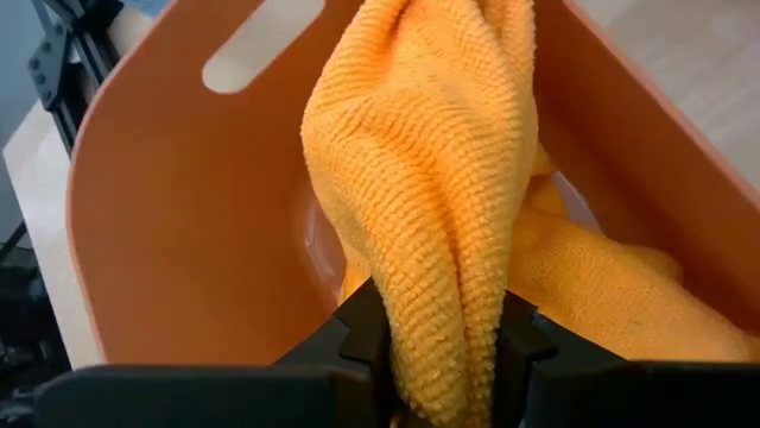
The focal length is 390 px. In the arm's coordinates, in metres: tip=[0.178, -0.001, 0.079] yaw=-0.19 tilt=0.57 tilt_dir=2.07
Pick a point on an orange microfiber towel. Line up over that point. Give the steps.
Orange microfiber towel: at (429, 203)
Going straight down, the gripper lands at: (477, 267)
Offset right in the picture ≈ 0.013 m (measured parallel to the ground, though from here the point appears left of the landing spot)
Offset up in the picture ≈ 0.019 m
Picture right, in the arm's axes = (cos(yaw), sin(yaw)) = (cos(-0.19), sin(-0.19)) = (0.982, -0.189)
Picture up, in the arm's axes = (-sin(yaw), cos(yaw)) = (0.189, 0.982)
Move = offset right · picture right + offset up · picture up = 0.013 · (0.982, -0.189) + 0.019 · (0.189, 0.982) = (0.016, 0.016) m
Target = tip + move = (0.178, -0.001) + (0.016, 0.016) = (0.194, 0.015) m
Distance to move = √(0.016² + 0.016²) = 0.023 m
Lined up to begin with (within 0.02 m)? 0.023 ≥ 0.02, so no
